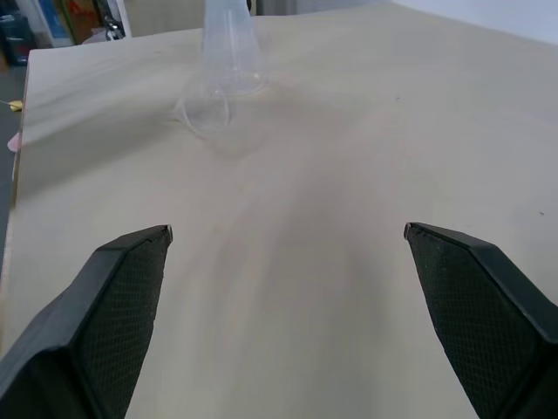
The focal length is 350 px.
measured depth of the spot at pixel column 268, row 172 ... 28.8 centimeters.
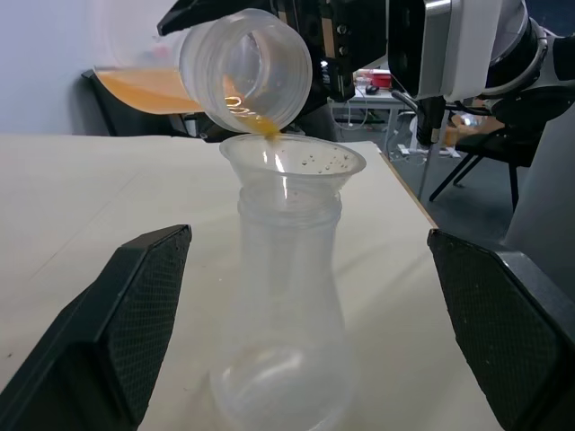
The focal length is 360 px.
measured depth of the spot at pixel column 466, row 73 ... 13.3 centimeters.
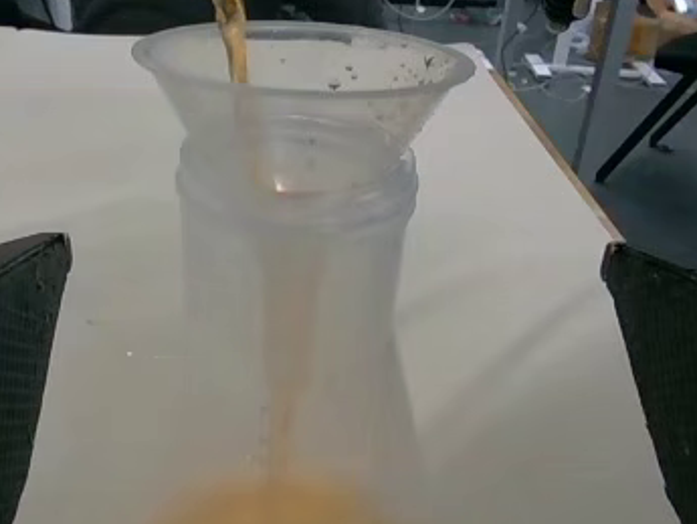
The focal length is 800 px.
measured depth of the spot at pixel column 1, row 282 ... 7.6 centimeters.
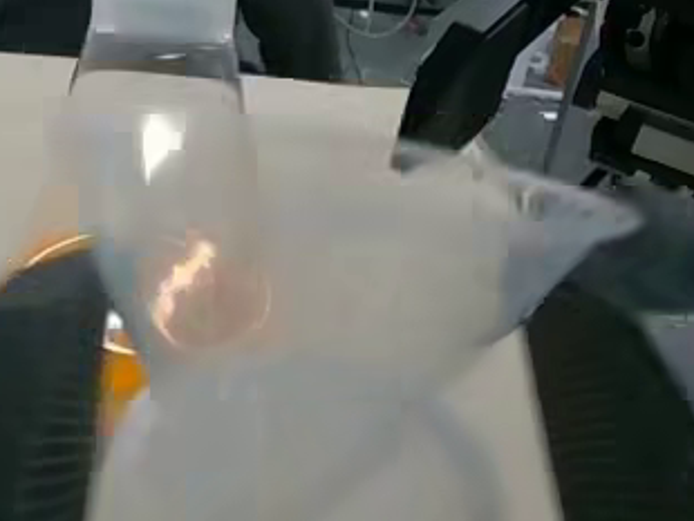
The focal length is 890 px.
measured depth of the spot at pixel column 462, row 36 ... 18.9 centimeters.
